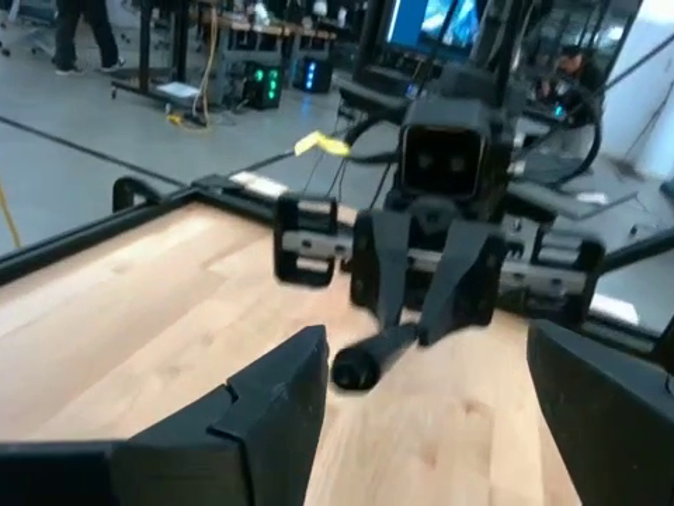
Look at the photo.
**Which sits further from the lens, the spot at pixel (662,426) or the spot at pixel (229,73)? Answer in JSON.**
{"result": "spot at pixel (229,73)"}

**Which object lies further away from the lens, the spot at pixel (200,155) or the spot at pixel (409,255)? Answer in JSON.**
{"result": "spot at pixel (200,155)"}

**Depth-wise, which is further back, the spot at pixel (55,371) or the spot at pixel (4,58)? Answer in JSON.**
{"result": "spot at pixel (4,58)"}

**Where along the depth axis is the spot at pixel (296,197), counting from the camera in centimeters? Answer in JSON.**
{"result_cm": 26.8}

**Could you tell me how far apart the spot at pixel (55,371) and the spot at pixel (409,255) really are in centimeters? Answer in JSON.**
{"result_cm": 31.3}

